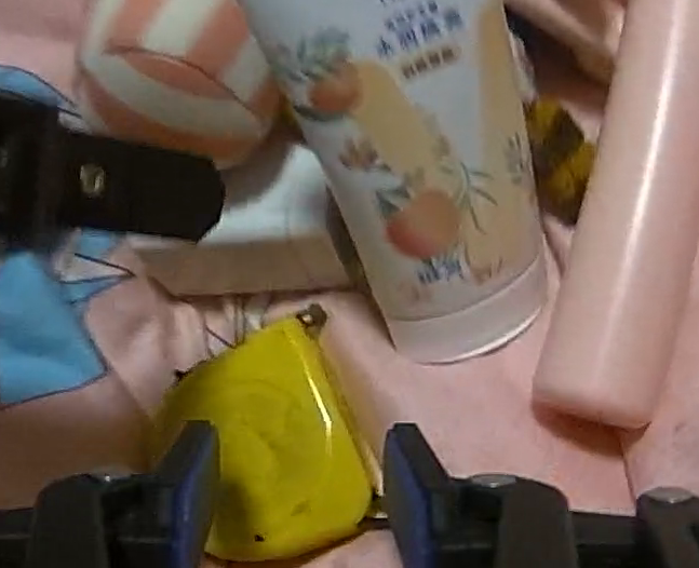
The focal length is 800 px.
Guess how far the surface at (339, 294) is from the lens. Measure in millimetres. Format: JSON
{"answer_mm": 213}
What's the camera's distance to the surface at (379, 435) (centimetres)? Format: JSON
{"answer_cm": 18.8}
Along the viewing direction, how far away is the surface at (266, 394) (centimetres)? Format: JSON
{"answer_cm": 19.4}
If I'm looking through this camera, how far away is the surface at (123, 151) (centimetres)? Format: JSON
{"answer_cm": 14.0}
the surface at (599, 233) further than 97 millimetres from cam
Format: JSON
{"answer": true}
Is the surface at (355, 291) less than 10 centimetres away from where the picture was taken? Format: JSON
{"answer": false}
